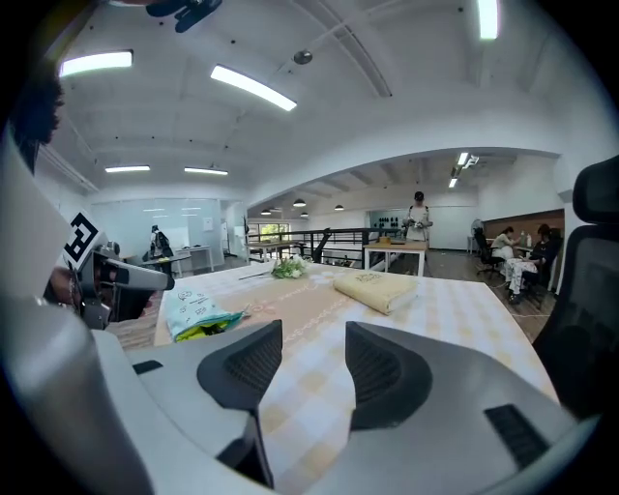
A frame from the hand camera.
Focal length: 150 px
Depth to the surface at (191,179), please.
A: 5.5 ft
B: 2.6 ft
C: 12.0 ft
C: 12.0 ft
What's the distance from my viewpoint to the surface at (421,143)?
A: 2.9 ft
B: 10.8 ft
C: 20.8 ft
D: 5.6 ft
D: 5.6 ft
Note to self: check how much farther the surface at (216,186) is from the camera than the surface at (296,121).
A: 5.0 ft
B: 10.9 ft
A: 5.0 ft
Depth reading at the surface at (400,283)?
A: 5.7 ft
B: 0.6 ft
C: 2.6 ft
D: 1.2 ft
D: 1.2 ft
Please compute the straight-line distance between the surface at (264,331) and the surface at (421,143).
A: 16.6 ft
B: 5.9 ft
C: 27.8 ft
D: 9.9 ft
D: 9.9 ft
